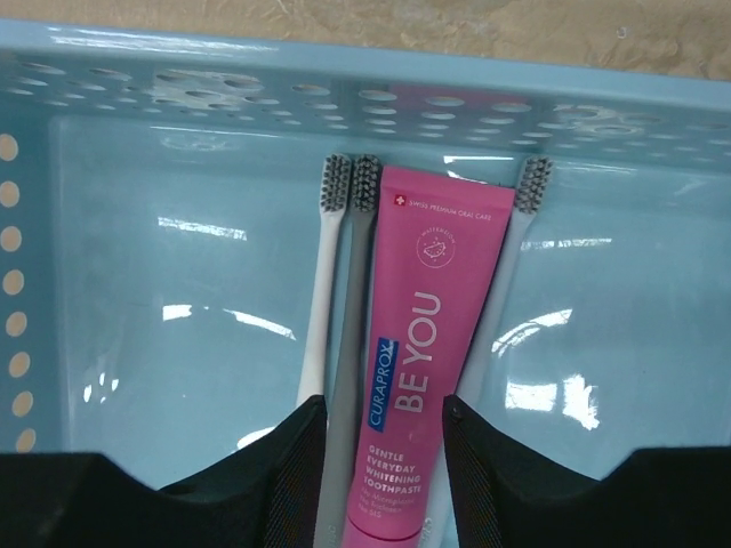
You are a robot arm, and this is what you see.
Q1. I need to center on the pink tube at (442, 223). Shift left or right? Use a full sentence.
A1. In this image, the pink tube at (442, 223) sits on the gripper's right.

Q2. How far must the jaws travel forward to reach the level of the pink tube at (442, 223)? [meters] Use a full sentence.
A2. The remaining forward travel before the fingers are even with the pink tube at (442, 223) is 0.054 metres.

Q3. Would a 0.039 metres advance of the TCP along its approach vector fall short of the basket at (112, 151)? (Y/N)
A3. Y.

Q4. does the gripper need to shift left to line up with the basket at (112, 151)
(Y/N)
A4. Y.

